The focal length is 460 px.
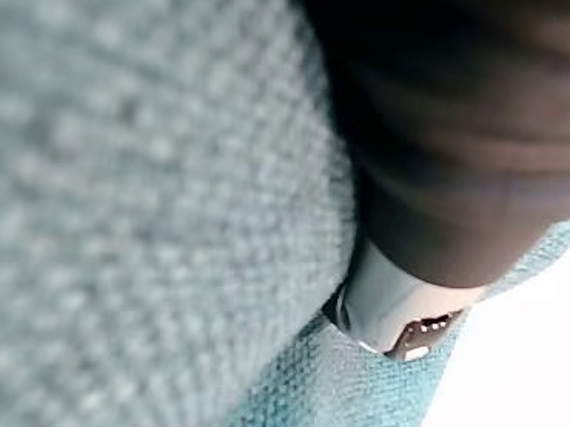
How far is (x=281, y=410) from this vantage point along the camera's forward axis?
93 mm

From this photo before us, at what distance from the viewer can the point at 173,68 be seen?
0.058 m

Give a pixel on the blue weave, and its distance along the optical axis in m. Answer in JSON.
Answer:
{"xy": [48, 253], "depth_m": 0.055}

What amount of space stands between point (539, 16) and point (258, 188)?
4.1 centimetres

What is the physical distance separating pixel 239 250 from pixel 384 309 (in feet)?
0.098

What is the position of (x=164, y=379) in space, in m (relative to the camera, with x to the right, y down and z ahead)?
(-0.018, 0.025, 0.071)

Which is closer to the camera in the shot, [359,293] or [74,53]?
[74,53]

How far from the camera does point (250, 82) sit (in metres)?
0.064

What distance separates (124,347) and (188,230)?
18 mm

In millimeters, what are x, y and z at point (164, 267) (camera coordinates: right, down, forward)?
(-16, 7, 65)

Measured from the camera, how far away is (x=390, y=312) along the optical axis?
3.27 inches

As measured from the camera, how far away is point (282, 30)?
0.065 meters

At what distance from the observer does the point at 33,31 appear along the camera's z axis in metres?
0.050

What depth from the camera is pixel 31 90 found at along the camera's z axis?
0.167 ft

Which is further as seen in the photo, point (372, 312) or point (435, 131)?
point (372, 312)

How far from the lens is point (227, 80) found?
0.205ft

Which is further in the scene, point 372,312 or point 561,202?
point 372,312
